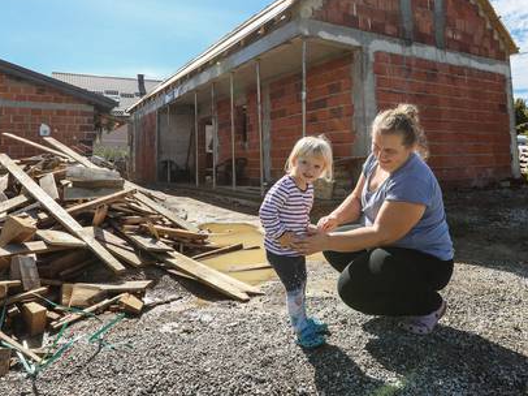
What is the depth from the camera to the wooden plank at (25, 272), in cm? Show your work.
Edge pixels: (26, 254), (26, 291)
Physical size across the view ≈ 28.1 cm
Size in pixels = 291 - 254 = 37 px
Focal length ≈ 380 px
Depth = focal length * physical size / size in pixels = 380 * 28.1 / 37 = 288.6 cm
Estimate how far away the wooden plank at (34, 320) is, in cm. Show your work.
Edge pixels: (34, 301), (34, 335)
Physical size across the view ≈ 22.7 cm
Size in pixels = 335 - 301 = 34 px
Depth = focal length * physical size / size in pixels = 380 * 22.7 / 34 = 253.7 cm
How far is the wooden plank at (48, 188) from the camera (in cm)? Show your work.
Edge pixels: (49, 172), (56, 201)
Physical size across the view ≈ 36.6 cm
Size in pixels = sqrt((56 - 49)^2 + (201 - 172)^2) = 30 px
Depth = focal length * physical size / size in pixels = 380 * 36.6 / 30 = 463.6 cm
